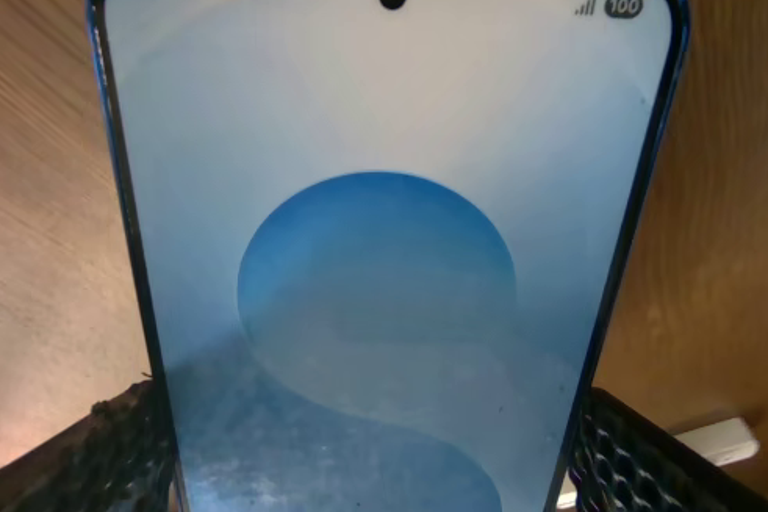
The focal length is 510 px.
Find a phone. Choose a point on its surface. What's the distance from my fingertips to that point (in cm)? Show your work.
Where the fingertips would meet: pixel (377, 414), depth ≈ 9.5 cm
Phone: pixel (387, 110), depth ≈ 6.9 cm
Forward = object depth - fingertip depth = 6.9 - 9.5 = -2.6 cm
Right of the fingertips ≈ 0.2 cm
Down from the fingertips ≈ -5.0 cm
Distance = √(forward² + right² + down²) = √((-2.6)² + 0.2² + (-5.0)²) = 5.6 cm
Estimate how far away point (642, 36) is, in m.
0.064
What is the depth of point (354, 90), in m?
0.068
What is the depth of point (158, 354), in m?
0.084
